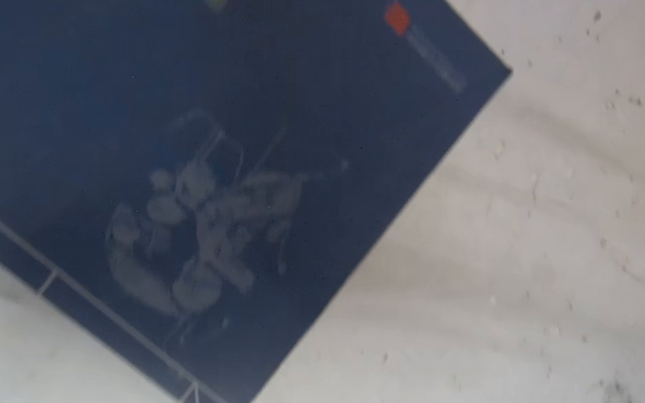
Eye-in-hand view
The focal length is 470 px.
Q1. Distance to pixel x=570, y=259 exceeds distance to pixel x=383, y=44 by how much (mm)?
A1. About 62 mm further away.

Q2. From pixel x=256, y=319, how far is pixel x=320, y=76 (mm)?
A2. Just about 66 mm.

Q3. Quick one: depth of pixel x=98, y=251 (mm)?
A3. It's roughly 112 mm from the lens.

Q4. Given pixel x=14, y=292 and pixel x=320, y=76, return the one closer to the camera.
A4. Pixel x=14, y=292.

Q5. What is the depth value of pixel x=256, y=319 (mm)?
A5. Estimated at 133 mm.

